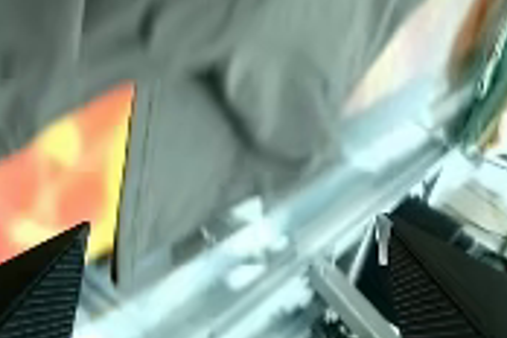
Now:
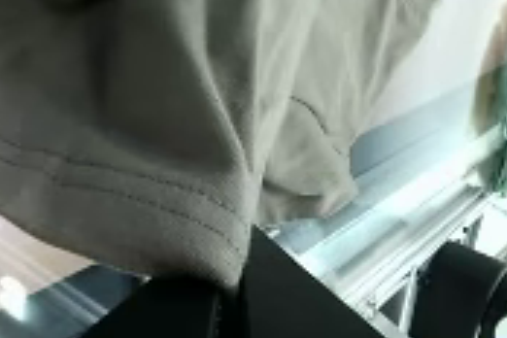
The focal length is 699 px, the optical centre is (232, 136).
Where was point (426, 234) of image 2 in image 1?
[386, 186]
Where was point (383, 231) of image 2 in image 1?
[347, 185]
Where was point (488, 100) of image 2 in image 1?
[464, 57]
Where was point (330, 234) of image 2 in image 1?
[298, 190]
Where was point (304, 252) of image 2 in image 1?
[270, 207]
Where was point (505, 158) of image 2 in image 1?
[471, 114]
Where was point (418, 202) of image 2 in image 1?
[384, 157]
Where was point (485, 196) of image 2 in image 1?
[447, 150]
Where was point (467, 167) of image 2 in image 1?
[435, 122]
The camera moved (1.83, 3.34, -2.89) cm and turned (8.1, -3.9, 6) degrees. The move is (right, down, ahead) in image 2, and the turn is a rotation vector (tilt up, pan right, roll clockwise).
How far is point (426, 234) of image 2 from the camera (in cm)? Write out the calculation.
In image 1: (386, 186)
Lens distortion: small
Corrected for the turn = (386, 186) rotated by (-8.1, 3.9, -6) degrees = (450, 269)
Parallax in y = 269 − 234 = 35 px
Pixels from centre = 269 − 136 = 133 px
Depth = (focal length × move down − pixels from centre × move ahead) ÷ parallax = (699 × 3.34 − 133 × (-2.89)) ÷ 35 = (2334.66 − (-384.37)) ÷ 35 = 2719.03 ÷ 35 = 77.7 cm
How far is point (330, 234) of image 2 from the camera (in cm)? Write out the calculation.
In image 1: (298, 190)
Lens distortion: small
Corrected for the turn = (298, 190) rotated by (-8.1, 3.9, -6) degrees = (359, 282)
Parallax in y = 282 − 234 = 48 px
Pixels from centre = 282 − 136 = 146 px
Depth = (focal length × move down − pixels from centre × move ahead) ÷ parallax = (699 × 3.34 − 146 × (-2.89)) ÷ 48 = (2334.66 − (-421.94)) ÷ 48 = 2756.6 ÷ 48 = 57.4 cm
